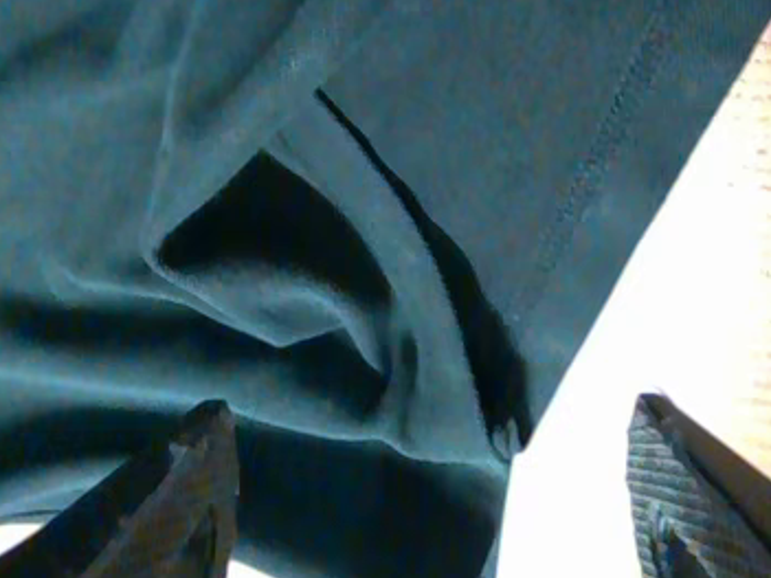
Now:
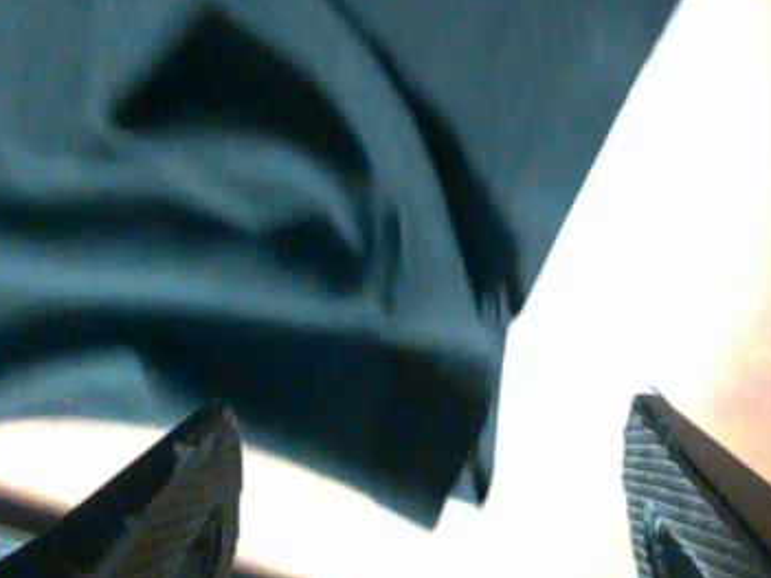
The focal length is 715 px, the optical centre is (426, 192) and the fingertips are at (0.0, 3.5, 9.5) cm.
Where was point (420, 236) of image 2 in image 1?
[436, 365]
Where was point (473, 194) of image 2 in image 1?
[487, 330]
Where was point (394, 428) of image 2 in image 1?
[400, 557]
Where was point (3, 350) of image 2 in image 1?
[14, 451]
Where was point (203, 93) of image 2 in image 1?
[245, 226]
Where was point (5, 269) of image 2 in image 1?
[24, 372]
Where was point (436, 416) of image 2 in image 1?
[442, 545]
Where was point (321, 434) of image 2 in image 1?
[329, 561]
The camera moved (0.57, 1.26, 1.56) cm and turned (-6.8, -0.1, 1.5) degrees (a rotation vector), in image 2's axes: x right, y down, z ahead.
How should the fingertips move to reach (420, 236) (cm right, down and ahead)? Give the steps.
Match in image 1: (436, 365)
Lens distortion: small
Without the rotation = (436, 365) rotated by (6.8, 0.1, -1.5) degrees = (440, 277)
Parallax in y = 277 - 236 = 41 px
Pixels from centre = 277 - 192 = 85 px
Depth = (focal length * move down - pixels from centre * move ahead) / parallax = (715 * 1.26 - 85 * 1.56) / 41 = (900.9 - 132.6) / 41 = 768.3 / 41 = 18.7 cm
Right of the camera = (x - centre x) * depth / focal length = (420 - 426) * 18.7 / 715 = -0.2 cm
Down from the camera = (y - centre y) * depth / focal length = (236 - 192) * 18.7 / 715 = 1.2 cm
From the fingertips = (right, down, depth) - fingertips = (-0.2, 1.2, 18.7) - (0.0, 3.5, 9.5) = (-0.2, -2.3, 9.2) cm
Between the fingers? no
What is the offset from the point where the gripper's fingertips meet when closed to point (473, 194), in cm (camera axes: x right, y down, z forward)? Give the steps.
Match in image 1: (487, 330)
Lens distortion: small
Without the rotation = (487, 330) rotated by (6.8, 0.1, -1.5) degrees = (490, 242)
Parallax in y = 242 - 194 = 48 px
Pixels from centre = 242 - 192 = 50 px
Depth = (focal length * move down - pixels from centre * move ahead) / parallax = (715 * 1.26 - 50 * 1.56) / 48 = (900.9 - 78) / 48 = 822.9 / 48 = 17.1 cm
Right of the camera = (x - centre x) * depth / focal length = (473 - 426) * 17.1 / 715 = 1.1 cm
Down from the camera = (y - centre y) * depth / focal length = (194 - 192) * 17.1 / 715 = 0.0 cm
From the fingertips = (right, down, depth) - fingertips = (1.1, 0.0, 17.1) - (0.0, 3.5, 9.5) = (1.1, -3.5, 7.6) cm
Between the fingers? no
